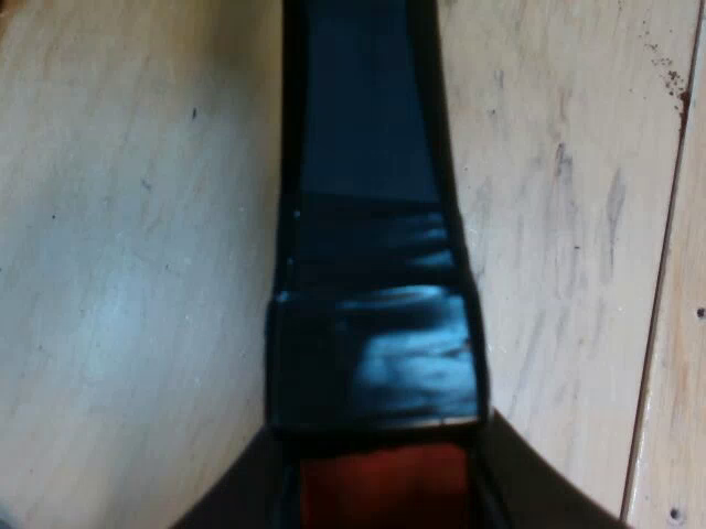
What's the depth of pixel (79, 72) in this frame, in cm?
roughly 23.8 cm
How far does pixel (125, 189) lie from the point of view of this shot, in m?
roughly 0.232 m
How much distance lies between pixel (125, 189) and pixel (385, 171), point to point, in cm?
roughly 16.6 cm
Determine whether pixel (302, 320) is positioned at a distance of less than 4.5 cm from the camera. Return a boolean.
false
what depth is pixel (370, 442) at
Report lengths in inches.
roughly 3.1 in
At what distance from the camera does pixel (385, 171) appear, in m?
roughly 0.090 m
